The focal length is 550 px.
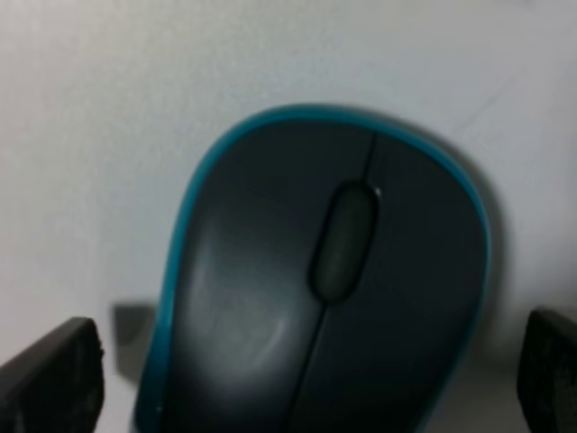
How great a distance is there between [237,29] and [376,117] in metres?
0.032

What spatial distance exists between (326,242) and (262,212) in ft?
0.037

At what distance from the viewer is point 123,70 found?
0.360 feet

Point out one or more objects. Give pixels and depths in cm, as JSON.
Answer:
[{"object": "mouse", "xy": [324, 288], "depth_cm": 8.8}]

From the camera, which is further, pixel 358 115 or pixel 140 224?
pixel 140 224

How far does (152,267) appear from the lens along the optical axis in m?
0.123

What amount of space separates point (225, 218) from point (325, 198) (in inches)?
0.64

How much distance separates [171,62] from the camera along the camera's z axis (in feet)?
0.356

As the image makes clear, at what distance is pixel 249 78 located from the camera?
0.108 metres

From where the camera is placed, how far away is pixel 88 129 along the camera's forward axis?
11.4 centimetres

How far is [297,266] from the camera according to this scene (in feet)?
0.287

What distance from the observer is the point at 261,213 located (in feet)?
0.290

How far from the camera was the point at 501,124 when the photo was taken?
107 mm

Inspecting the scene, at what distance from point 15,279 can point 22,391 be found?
0.041 m

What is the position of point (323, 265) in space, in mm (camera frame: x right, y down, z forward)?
(5, 8, 88)

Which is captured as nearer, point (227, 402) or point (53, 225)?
point (227, 402)

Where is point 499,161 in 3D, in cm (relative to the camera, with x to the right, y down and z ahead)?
(4.1, -1.1, 11.0)
